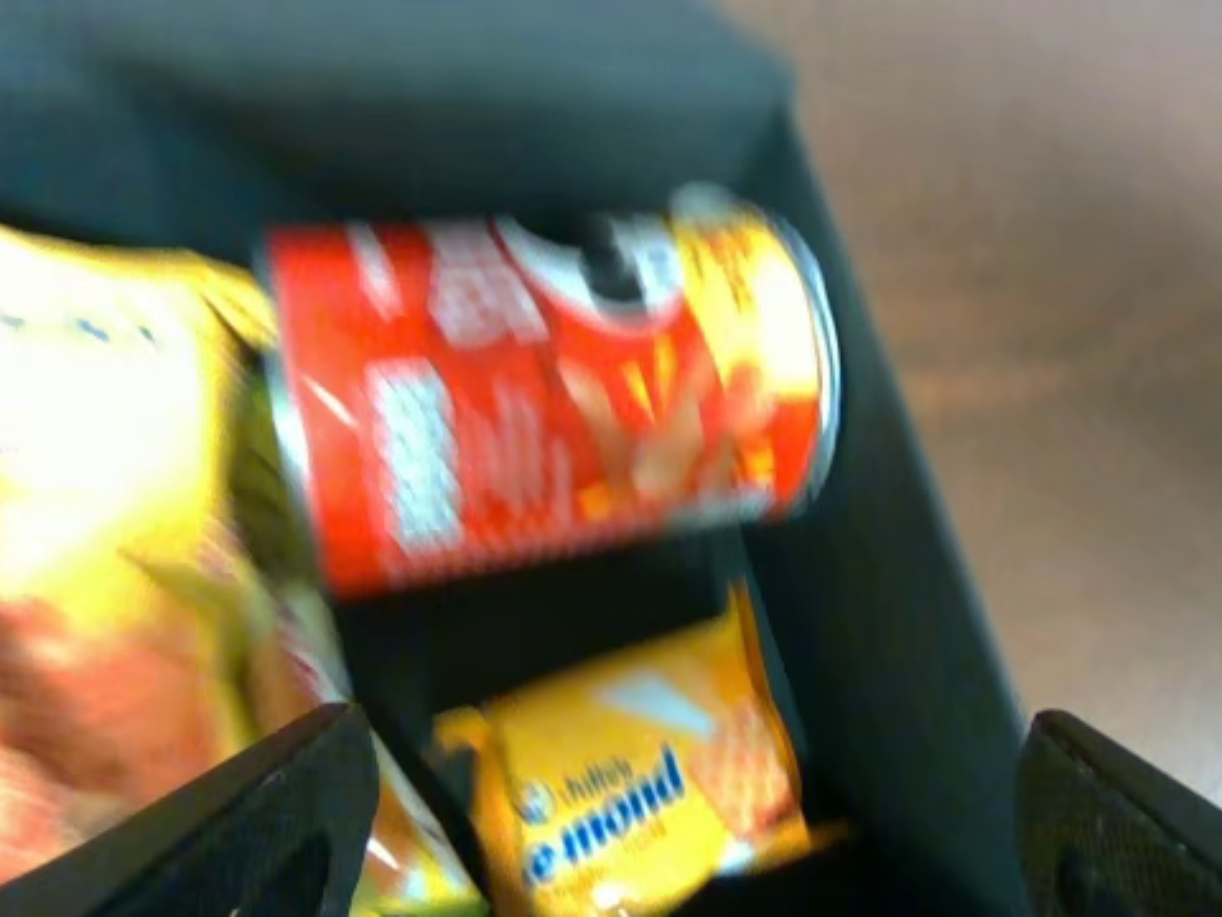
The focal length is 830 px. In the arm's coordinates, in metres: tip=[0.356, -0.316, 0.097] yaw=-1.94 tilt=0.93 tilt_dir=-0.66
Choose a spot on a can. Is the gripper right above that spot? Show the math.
Can: at (558, 383)
Spot straight below the gripper: (547, 780)
Error right in the picture ≈ -0.012 m
Error up in the picture ≈ 0.062 m
Picture right, in the arm's axes = (cos(yaw), sin(yaw)) = (cos(-1.94), sin(-1.94)) = (-0.361, -0.933)
Picture up, in the arm's axes = (-sin(yaw), cos(yaw)) = (0.933, -0.361)
Move = error right × picture right + error up × picture up = -0.012 × (-0.361, -0.933) + 0.062 × (0.933, -0.361) = (0.062, -0.011) m
Goal = tip + move = (0.356, -0.316) + (0.062, -0.011) = (0.418, -0.327) m
Distance to move = √(0.062² + (-0.011)²) = 0.063 m
Lined up (within 0.02 m)? 0.063 ≥ 0.02, so no
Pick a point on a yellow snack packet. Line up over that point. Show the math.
Yellow snack packet: at (637, 765)
Spot straight below the gripper: (547, 780)
Error right in the picture ≈ 0.017 m
Error up in the picture ≈ 0.003 m
Picture right, in the arm's axes = (cos(yaw), sin(yaw)) = (cos(-1.94), sin(-1.94)) = (-0.361, -0.933)
Picture up, in the arm's axes = (-sin(yaw), cos(yaw)) = (0.933, -0.361)
Move = error right × picture right + error up × picture up = 0.017 × (-0.361, -0.933) + 0.003 × (0.933, -0.361) = (-0.003, -0.017) m
Goal = tip + move = (0.356, -0.316) + (-0.003, -0.017) = (0.353, -0.333) m
Distance to move = √((-0.003)² + (-0.017)²) = 0.017 m
Lined up to begin with (within 0.02 m)? 0.017 < 0.02, so yes
